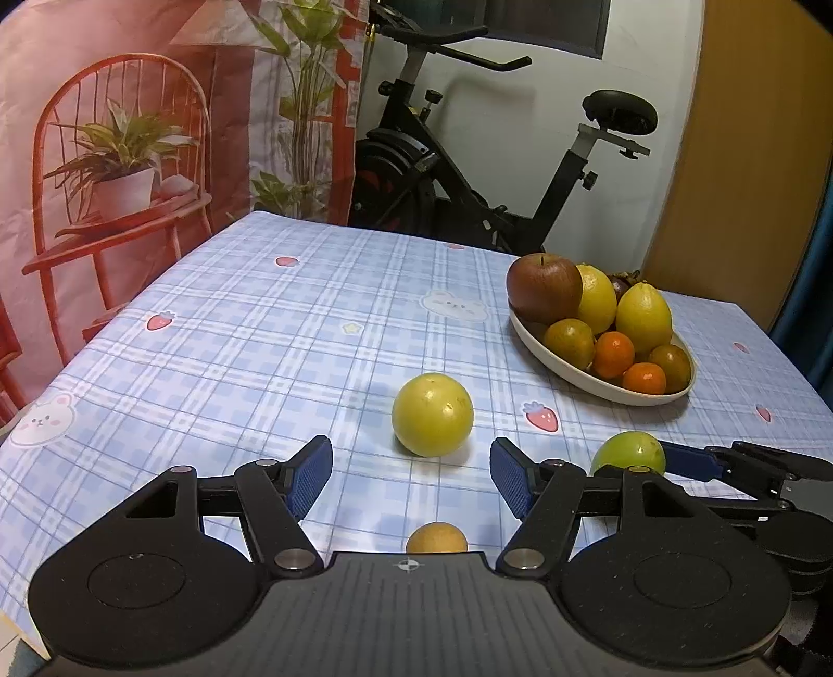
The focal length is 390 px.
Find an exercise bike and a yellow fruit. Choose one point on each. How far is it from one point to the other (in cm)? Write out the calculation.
Exercise bike: pixel (556, 198), depth: about 93.4 cm
Yellow fruit: pixel (432, 414), depth: about 19.9 cm
Difference in the image plane: about 58.3 cm
Depth difference = 93.4 - 19.9 = 73.5 cm
Straight-line distance = sqrt(difference in the image plane^2 + depth difference^2) = sqrt(58.3^2 + 73.5^2) = 93.8 cm
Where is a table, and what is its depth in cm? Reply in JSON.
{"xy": [250, 334], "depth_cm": 29.2}
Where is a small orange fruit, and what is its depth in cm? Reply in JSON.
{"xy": [436, 538], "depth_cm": 15.7}
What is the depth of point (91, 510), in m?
0.148
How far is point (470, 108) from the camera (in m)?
1.175
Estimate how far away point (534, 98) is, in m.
1.051
